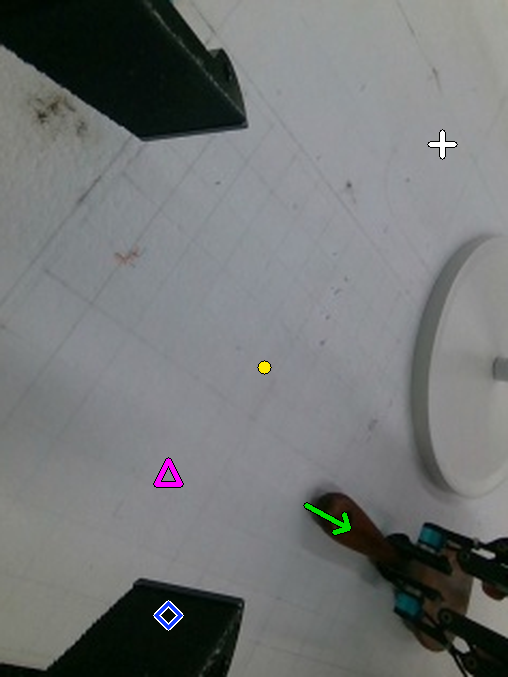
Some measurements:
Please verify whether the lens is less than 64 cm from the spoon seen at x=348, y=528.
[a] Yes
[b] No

[a]

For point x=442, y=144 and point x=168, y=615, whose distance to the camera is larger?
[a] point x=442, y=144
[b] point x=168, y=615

[a]

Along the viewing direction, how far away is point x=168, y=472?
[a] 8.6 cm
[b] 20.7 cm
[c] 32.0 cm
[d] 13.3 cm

[b]

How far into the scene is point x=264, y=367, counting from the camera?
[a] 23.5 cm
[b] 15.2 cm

[a]

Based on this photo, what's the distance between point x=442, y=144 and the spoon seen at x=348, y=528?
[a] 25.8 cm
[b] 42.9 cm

[a]

